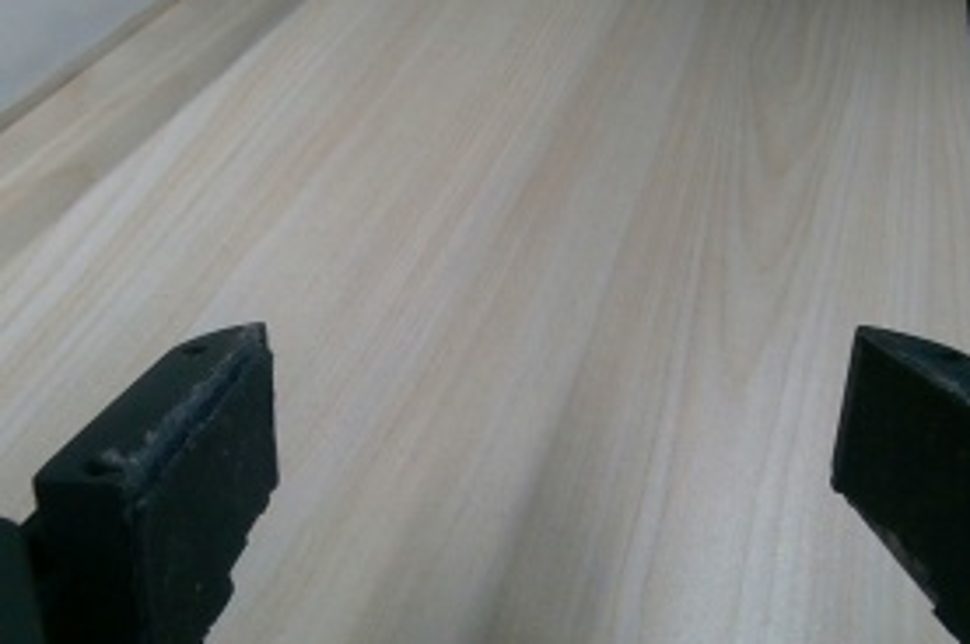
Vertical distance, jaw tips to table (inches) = 2.0
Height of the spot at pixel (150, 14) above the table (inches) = 0.0
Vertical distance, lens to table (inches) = 5.7
